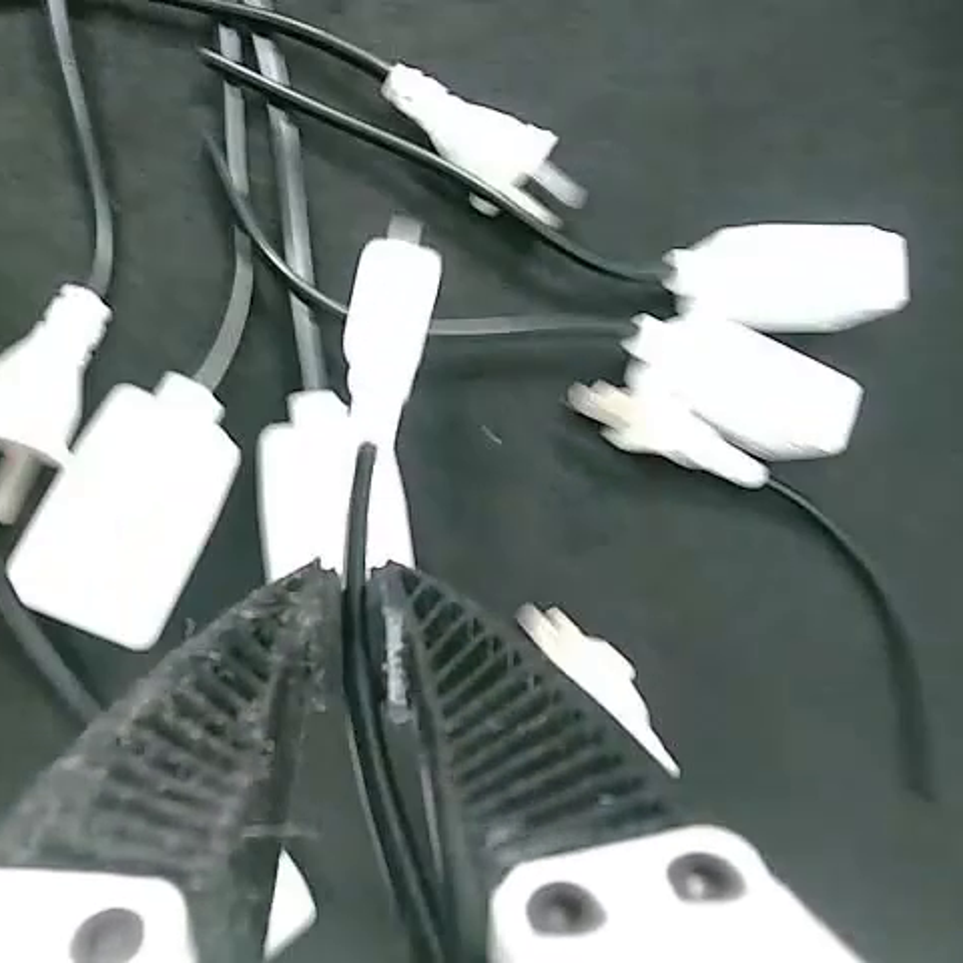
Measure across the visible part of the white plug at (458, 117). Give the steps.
True size ~ 6.2 cm
Endpoints: (389, 72), (583, 201)
Size in the image = sqrt((583 - 389)**2 + (201 - 72)**2) = 233 px
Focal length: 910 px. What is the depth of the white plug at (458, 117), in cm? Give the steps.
Depth = focal length * true size / size in the image = 910 * 6.2 / 233 = 24.2 cm
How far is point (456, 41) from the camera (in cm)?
24.1
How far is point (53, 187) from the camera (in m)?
0.211
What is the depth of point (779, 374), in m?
0.231
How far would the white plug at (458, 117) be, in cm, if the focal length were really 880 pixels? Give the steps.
Depth = focal length * true size / size in the image = 880 * 6.2 / 233 = 23.4 cm
